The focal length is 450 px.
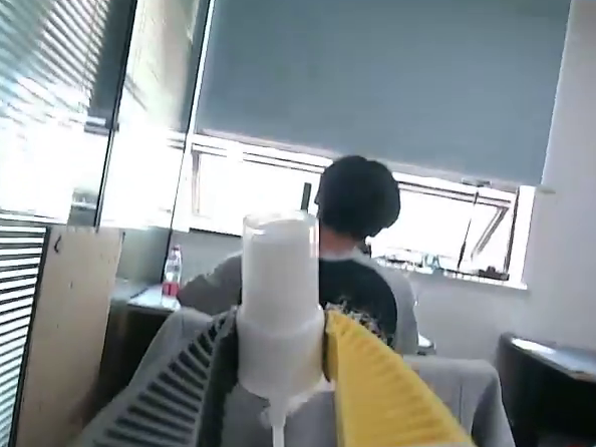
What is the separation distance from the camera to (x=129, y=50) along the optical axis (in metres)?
1.20

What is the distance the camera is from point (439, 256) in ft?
7.23

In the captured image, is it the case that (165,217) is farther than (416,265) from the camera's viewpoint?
No

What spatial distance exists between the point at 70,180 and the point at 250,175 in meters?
1.19

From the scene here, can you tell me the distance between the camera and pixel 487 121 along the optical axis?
2031 millimetres

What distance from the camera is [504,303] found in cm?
209.5

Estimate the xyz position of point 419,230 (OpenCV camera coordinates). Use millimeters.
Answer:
(594, 32, 2209)

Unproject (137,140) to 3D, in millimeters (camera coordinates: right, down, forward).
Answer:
(-481, -249, 1357)

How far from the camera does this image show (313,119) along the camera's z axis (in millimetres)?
2056

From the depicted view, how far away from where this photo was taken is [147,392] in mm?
88

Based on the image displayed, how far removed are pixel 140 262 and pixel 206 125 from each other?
0.76 m

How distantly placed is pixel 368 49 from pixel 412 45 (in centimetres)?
19.6

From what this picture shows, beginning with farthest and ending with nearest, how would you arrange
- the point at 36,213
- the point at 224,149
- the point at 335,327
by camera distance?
the point at 224,149 → the point at 36,213 → the point at 335,327

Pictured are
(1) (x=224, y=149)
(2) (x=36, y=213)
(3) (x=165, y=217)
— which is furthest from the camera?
(1) (x=224, y=149)

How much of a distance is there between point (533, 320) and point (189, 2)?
196.9cm

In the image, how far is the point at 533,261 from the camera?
6.880 ft

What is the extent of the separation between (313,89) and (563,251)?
1360 millimetres

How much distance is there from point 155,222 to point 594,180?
1.94 metres

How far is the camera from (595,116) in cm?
208.8

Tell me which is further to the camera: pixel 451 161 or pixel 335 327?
pixel 451 161

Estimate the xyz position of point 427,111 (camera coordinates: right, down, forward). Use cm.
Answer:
(58.1, -50.1, 203.8)

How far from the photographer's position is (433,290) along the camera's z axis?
6.928 feet

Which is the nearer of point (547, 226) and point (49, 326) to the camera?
point (49, 326)
